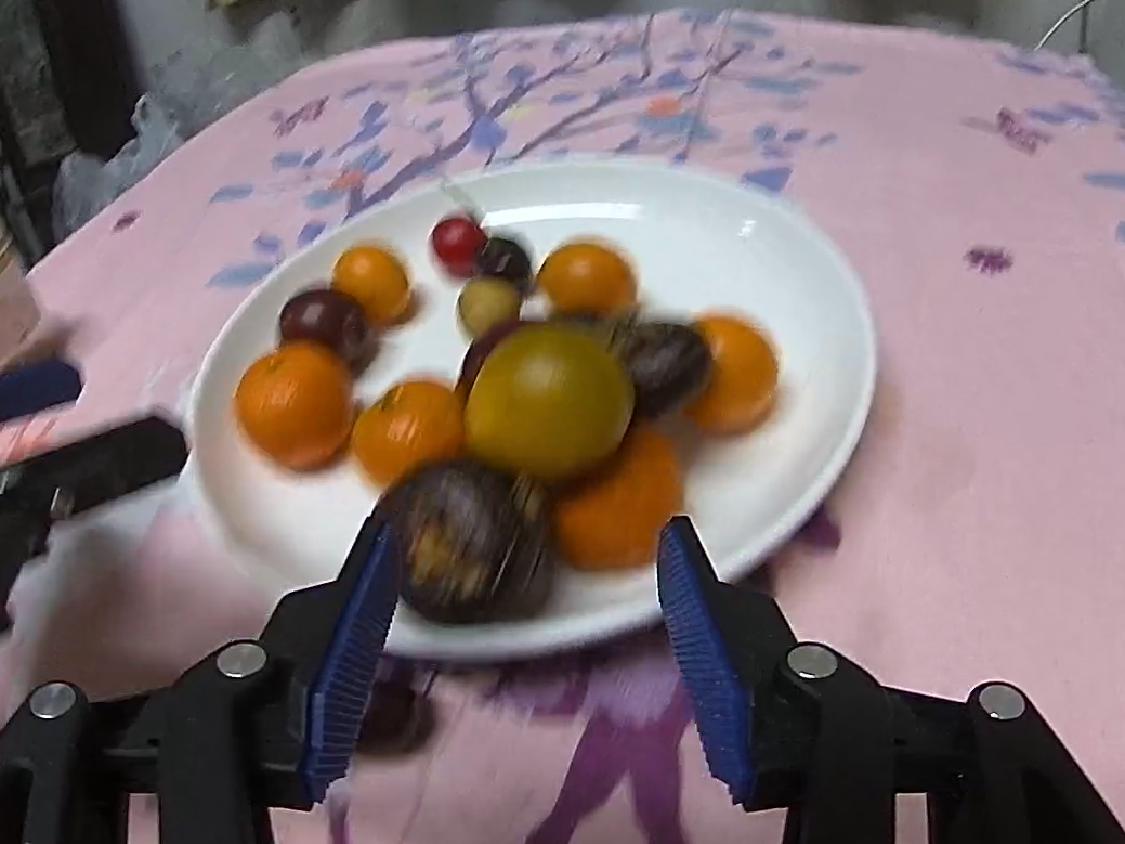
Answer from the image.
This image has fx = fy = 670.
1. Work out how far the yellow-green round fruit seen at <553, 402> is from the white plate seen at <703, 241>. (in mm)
166 millimetres.
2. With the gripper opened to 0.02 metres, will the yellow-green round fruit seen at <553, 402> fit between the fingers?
Nope.
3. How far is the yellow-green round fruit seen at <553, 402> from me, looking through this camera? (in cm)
15.2 centimetres.
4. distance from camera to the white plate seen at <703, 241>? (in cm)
28.8 centimetres.
